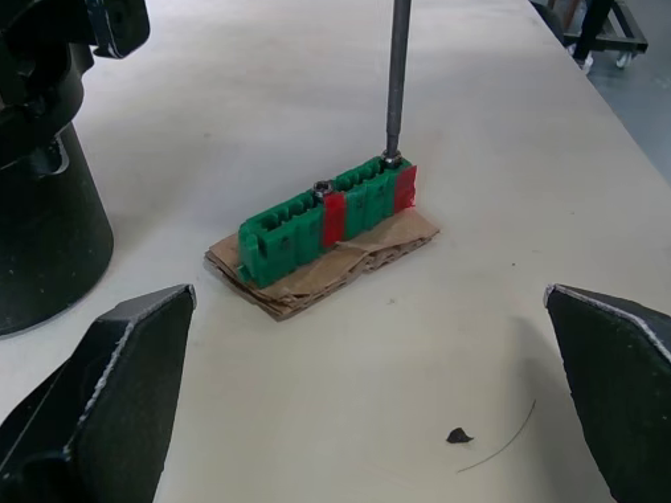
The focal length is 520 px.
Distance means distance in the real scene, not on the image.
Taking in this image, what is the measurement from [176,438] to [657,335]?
0.077 m

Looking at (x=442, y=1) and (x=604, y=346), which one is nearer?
(x=604, y=346)

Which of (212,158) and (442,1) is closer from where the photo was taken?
(212,158)

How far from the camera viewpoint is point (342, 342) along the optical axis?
0.359 feet

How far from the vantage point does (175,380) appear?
0.098 meters

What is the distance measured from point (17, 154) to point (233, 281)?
0.166 ft

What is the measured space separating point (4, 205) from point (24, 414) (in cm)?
4.5

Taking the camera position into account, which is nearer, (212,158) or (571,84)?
(212,158)

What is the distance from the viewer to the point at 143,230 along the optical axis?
0.438ft

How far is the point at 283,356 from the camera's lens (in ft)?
0.349

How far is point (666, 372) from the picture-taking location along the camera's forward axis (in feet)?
0.215

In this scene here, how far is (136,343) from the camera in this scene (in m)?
0.078

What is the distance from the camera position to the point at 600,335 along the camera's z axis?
0.268ft

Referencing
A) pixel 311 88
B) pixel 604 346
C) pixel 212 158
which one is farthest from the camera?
pixel 311 88

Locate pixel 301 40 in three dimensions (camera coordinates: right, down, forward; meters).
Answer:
(-0.015, -0.090, 0.225)

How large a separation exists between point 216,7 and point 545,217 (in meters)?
0.196

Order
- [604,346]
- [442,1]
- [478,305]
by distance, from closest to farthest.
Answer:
[604,346] < [478,305] < [442,1]

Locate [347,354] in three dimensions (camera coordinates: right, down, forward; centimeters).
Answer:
(0.2, 2.1, 10.7)

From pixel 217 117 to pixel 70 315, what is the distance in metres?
0.088

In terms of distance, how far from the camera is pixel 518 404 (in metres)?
0.098

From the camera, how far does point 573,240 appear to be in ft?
0.430

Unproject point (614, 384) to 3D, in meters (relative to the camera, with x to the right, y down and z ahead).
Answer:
(0.041, 0.020, 0.077)
